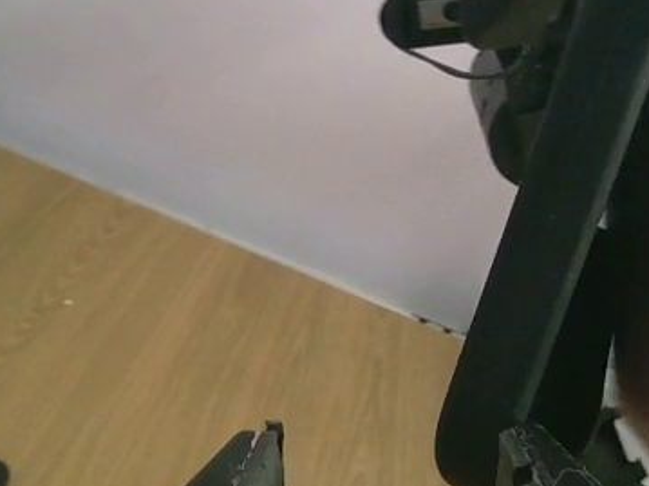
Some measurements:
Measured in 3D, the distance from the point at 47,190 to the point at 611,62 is 67.3 centimeters.
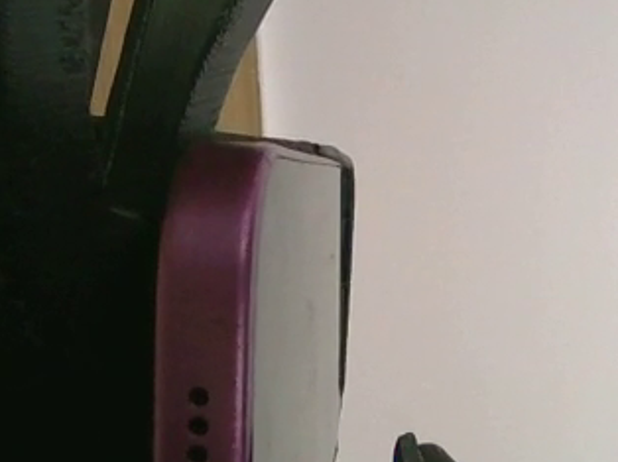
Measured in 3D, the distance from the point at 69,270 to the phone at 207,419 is 2.0 centimeters.
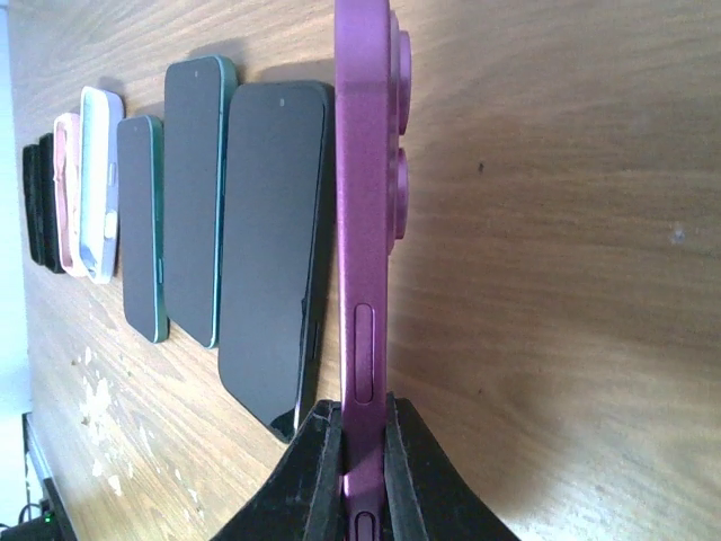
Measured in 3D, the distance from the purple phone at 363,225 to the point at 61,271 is 52.7 centimeters.
